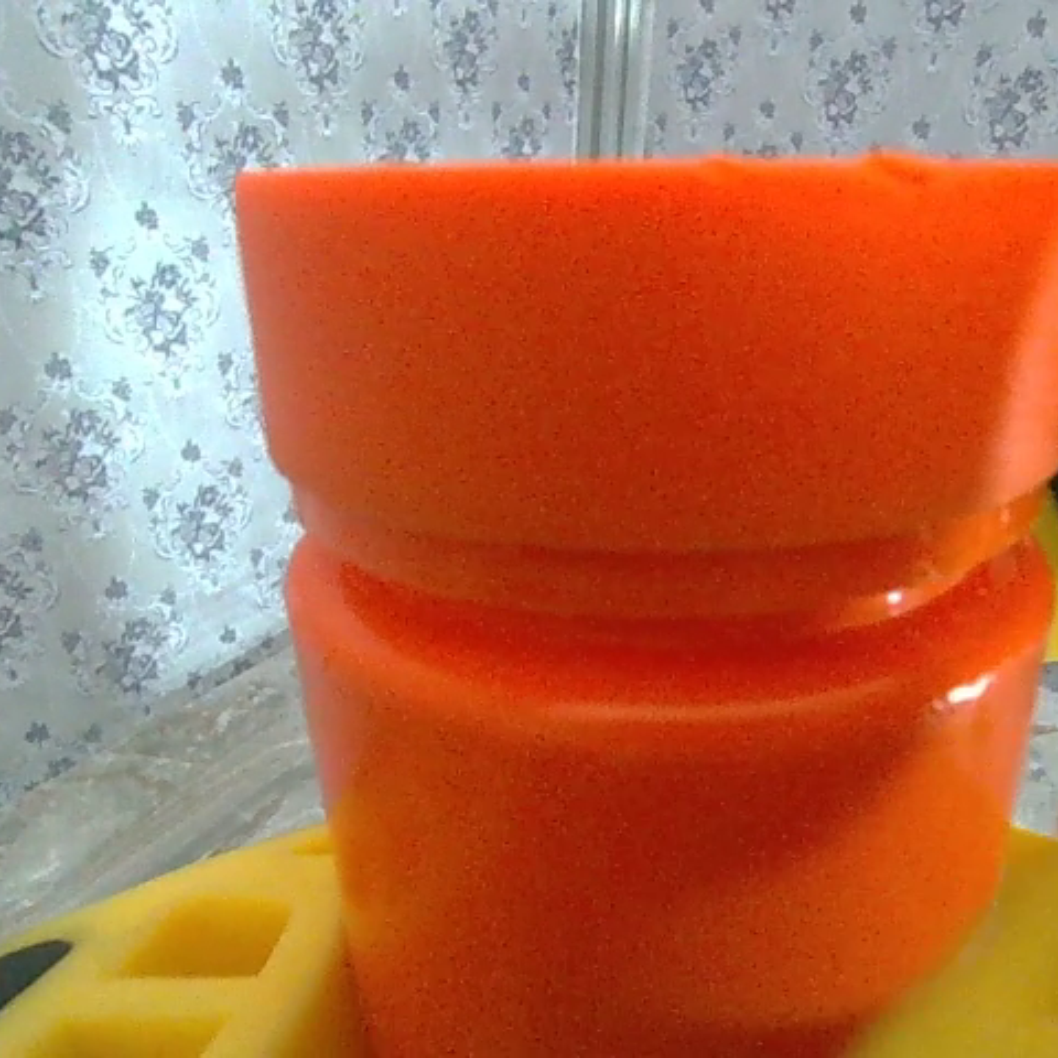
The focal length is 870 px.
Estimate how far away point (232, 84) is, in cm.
45.1
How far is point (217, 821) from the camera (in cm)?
44.9
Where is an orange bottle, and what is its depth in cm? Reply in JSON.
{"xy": [668, 457], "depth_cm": 4.2}
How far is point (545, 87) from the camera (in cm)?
64.5
